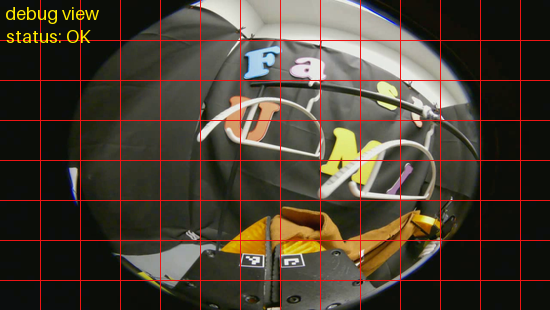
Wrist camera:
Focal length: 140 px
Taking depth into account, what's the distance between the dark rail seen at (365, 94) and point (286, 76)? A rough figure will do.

63 centimetres.

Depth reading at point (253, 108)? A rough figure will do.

16 centimetres.

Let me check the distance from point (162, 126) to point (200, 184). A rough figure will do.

49 centimetres.

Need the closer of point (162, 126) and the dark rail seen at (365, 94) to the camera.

The dark rail seen at (365, 94).

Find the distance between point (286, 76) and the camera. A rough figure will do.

65 centimetres.

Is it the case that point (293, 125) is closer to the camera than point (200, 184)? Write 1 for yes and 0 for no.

1

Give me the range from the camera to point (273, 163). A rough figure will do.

70 centimetres.

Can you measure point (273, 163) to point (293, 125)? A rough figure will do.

25 centimetres.

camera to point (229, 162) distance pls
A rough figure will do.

75 centimetres.

